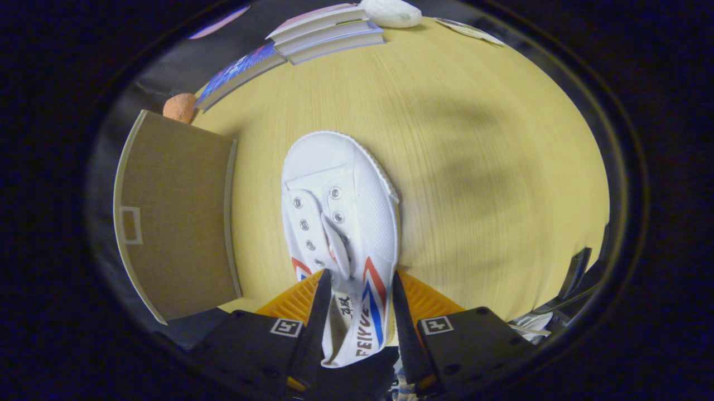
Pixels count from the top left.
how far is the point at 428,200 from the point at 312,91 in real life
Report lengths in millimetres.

220

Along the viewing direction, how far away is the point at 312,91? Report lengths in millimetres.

194

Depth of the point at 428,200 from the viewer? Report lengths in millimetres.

165

